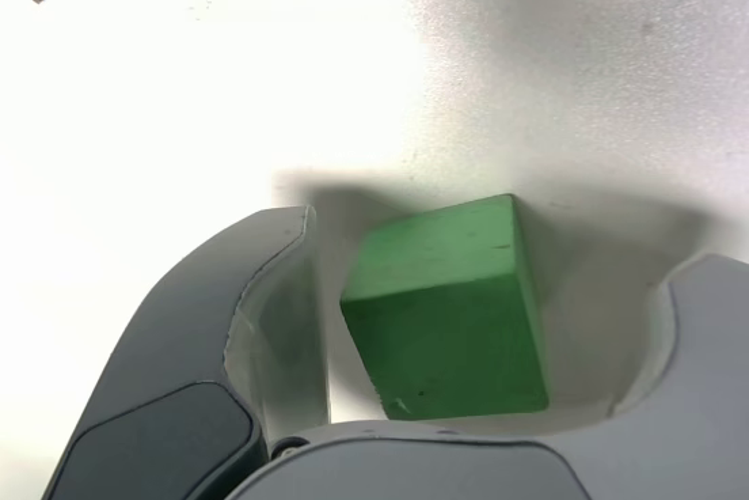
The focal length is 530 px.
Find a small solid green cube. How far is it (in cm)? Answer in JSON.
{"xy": [440, 309], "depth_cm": 11.7}
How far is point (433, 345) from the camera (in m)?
0.12
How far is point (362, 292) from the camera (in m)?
0.12
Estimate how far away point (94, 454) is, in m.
0.07
